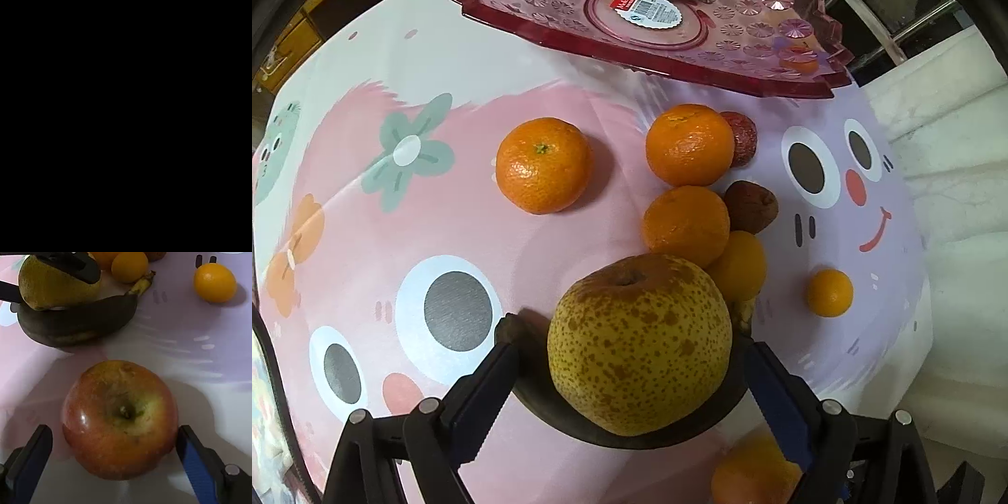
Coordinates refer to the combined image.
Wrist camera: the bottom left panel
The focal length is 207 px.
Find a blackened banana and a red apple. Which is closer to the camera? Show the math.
Blackened banana: pixel (76, 322), depth ≈ 15.2 cm
Red apple: pixel (120, 418), depth ≈ 9.1 cm
Depths: 9.1 < 15.2
Closer to the camera: red apple
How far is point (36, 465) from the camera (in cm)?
9.0
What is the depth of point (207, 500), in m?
0.066
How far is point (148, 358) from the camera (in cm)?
15.3
